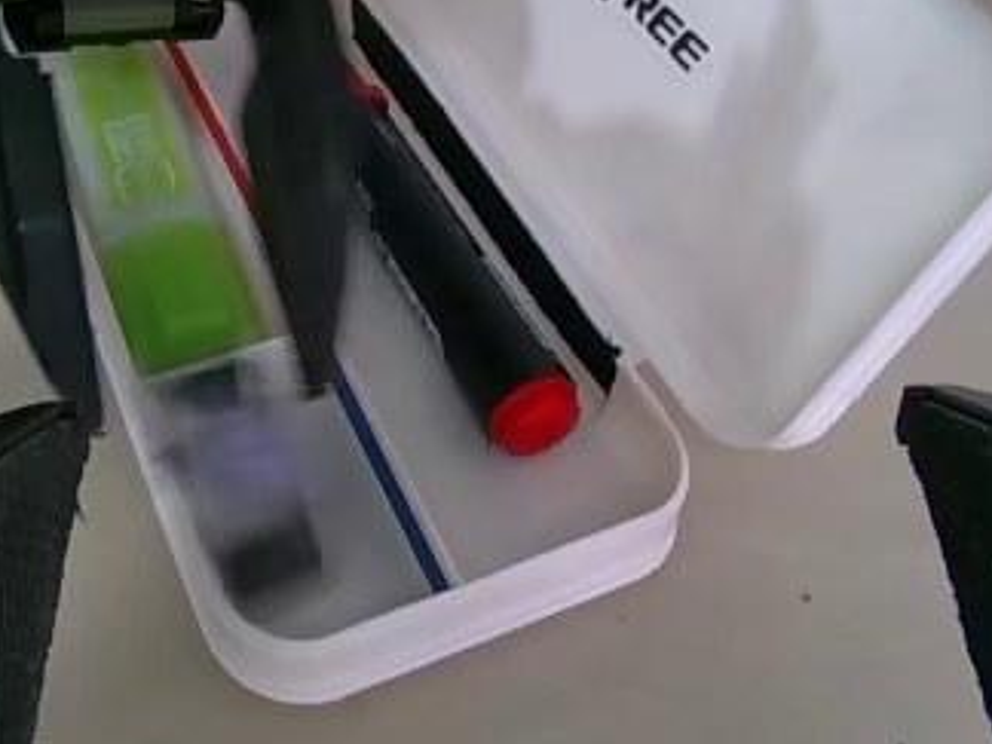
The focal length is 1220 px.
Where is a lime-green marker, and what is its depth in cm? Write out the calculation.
Location: (185, 301)
Endpoints: (94, 223), (203, 182)
Span in the image = √((203 - 94)² + (223 - 182)²) = 116 px
Real span ≈ 2.4 cm
Depth = focal length · real span / span in the image = 1220 · 2.4 / 116 = 25.2 cm
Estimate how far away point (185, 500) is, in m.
0.218
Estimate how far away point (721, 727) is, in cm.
20.1
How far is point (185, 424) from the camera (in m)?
0.231
